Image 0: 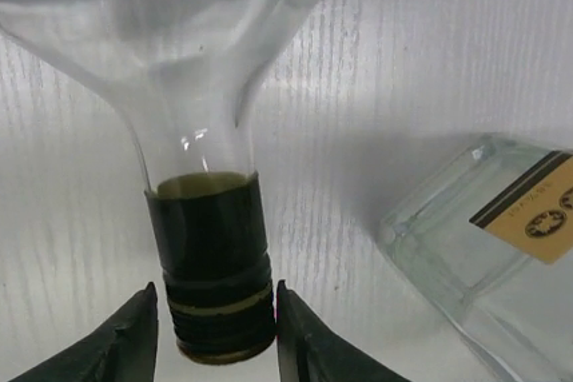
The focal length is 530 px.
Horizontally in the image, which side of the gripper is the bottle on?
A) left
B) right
B) right
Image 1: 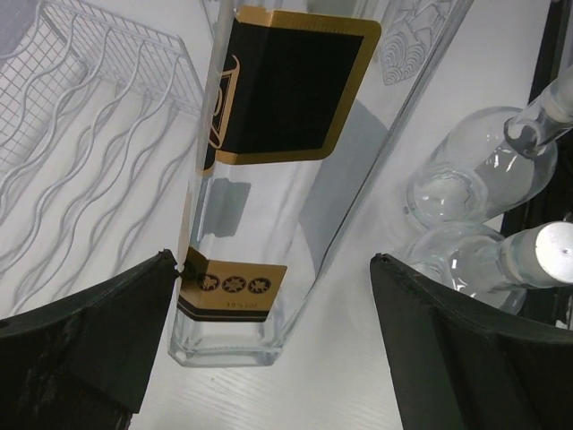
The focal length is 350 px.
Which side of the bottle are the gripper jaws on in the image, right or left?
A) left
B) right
A) left
